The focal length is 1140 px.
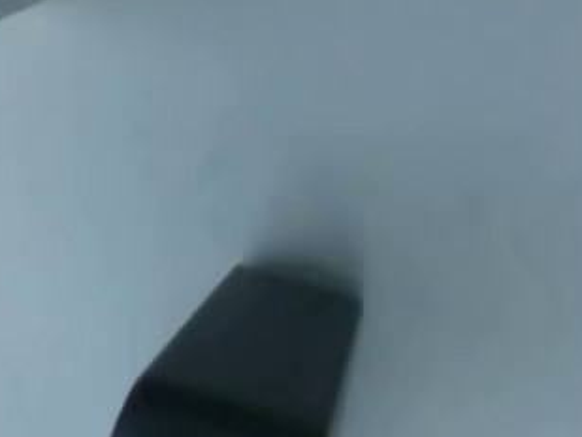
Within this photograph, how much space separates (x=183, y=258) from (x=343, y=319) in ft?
0.153

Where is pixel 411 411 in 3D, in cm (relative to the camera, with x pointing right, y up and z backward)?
(2.9, -4.7, -28.3)

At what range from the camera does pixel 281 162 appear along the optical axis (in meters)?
0.276

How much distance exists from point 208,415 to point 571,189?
0.120 m

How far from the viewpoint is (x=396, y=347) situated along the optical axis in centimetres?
28.1

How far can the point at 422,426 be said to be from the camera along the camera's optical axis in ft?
0.930

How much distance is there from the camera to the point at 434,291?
0.277m

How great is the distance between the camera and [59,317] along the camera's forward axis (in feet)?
0.949

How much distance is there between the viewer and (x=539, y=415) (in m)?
0.280

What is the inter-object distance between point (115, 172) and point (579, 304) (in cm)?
11.5

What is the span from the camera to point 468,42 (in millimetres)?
266

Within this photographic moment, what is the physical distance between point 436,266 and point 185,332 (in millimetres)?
80

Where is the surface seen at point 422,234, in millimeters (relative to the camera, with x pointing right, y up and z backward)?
(31, -4, -275)

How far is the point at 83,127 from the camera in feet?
0.919

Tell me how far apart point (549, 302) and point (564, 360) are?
14 mm

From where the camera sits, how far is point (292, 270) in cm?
28.0

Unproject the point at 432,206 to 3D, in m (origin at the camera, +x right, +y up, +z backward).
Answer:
(0.033, 0.003, -0.274)

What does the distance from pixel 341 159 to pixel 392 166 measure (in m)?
0.012
